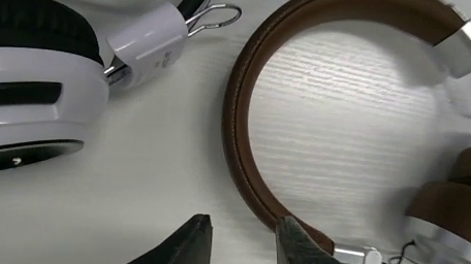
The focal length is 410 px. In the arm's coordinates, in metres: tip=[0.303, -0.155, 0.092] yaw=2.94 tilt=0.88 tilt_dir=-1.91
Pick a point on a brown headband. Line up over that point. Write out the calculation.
Brown headband: at (337, 1)
Going straight down, the gripper lands at: (223, 205)
Error right in the image ≈ 0.058 m
Error up in the image ≈ 0.107 m
Image right, in the arm's axes = (cos(yaw), sin(yaw)) = (cos(2.94), sin(2.94)) = (-0.980, 0.200)
Image up, in the arm's axes = (-sin(yaw), cos(yaw)) = (-0.200, -0.980)
Move = error right × image right + error up × image up = 0.058 × (-0.980, 0.200) + 0.107 × (-0.200, -0.980) = (-0.078, -0.093) m
Goal = tip + move = (0.303, -0.155) + (-0.078, -0.093) = (0.225, -0.248) m
Length of the move = √((-0.078)² + (-0.093)²) = 0.121 m
Lined up to begin with (within 0.02 m)? 0.121 ≥ 0.02, so no
